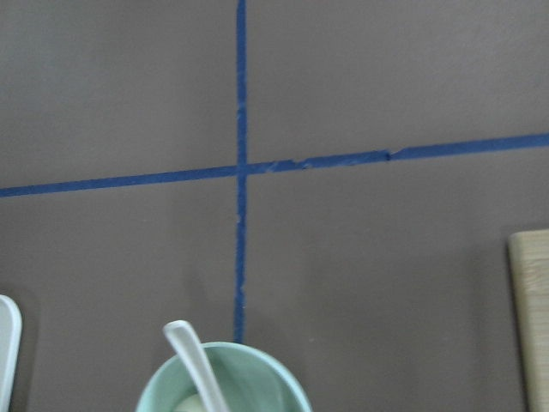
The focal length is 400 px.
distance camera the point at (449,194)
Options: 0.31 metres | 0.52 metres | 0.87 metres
0.31 metres

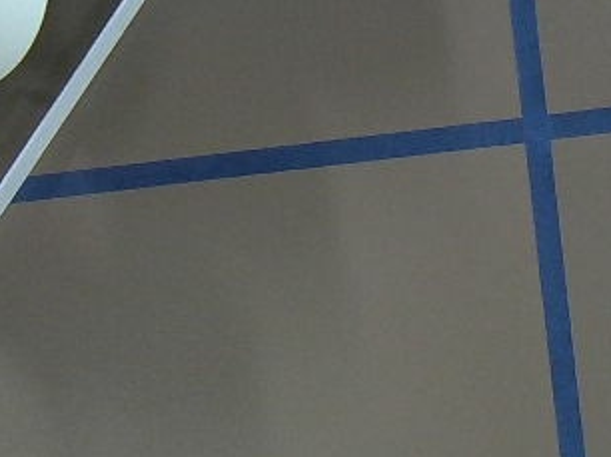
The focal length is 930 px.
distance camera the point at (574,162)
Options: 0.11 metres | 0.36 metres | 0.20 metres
0.36 metres

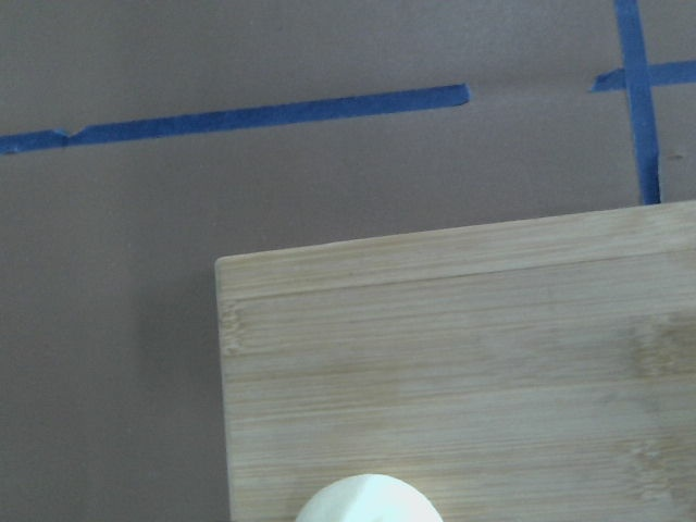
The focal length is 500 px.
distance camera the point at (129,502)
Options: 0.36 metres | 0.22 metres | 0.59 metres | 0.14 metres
0.22 metres

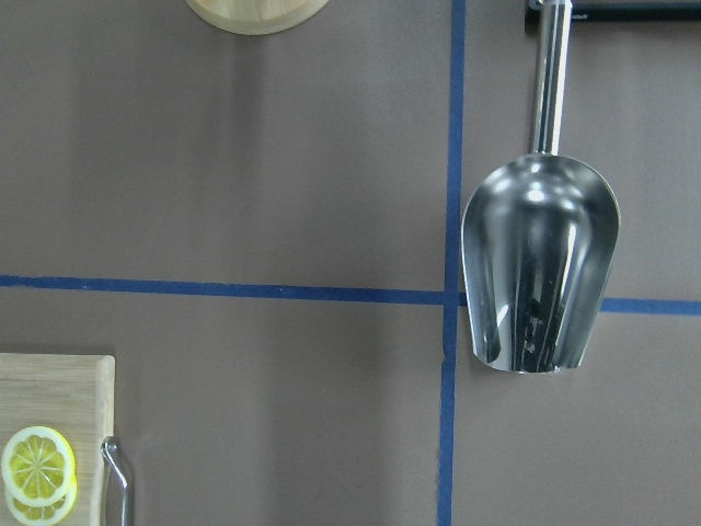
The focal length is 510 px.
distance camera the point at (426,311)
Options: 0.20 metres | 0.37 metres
0.37 metres

